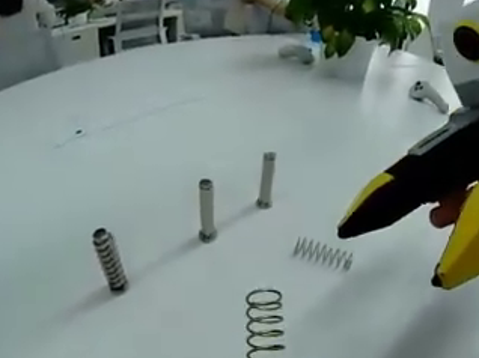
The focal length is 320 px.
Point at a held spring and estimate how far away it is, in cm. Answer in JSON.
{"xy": [267, 330], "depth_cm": 22.1}
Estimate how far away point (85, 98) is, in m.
0.545
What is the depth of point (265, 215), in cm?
31.6
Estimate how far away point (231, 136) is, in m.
0.441
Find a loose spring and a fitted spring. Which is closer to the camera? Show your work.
Loose spring: at (324, 251), depth ≈ 28.5 cm
Fitted spring: at (110, 262), depth ≈ 20.5 cm
Compare the depths: 20.5 < 28.5
Answer: fitted spring
